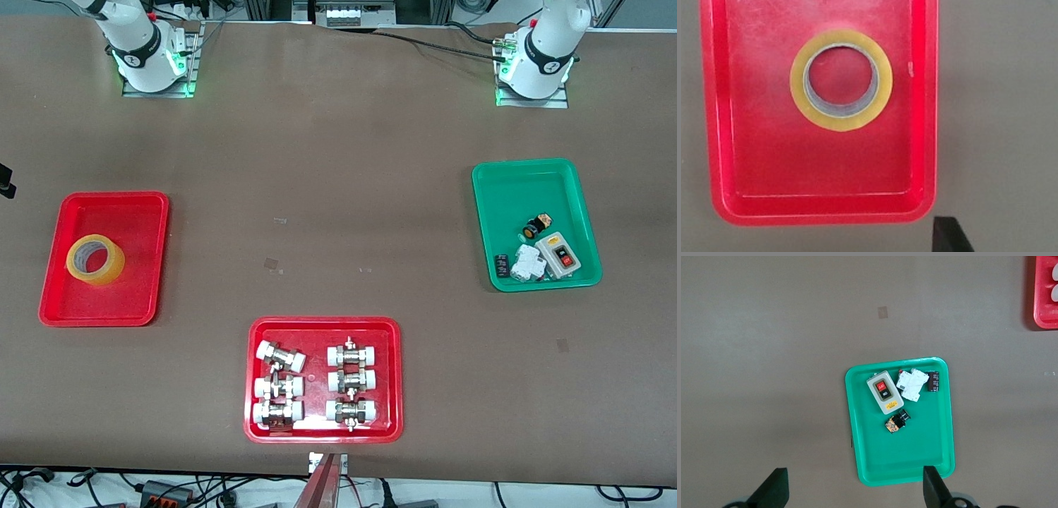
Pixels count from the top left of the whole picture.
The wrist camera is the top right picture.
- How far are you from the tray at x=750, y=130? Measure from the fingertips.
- 39.8 cm
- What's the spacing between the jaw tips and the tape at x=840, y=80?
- 38.2 cm
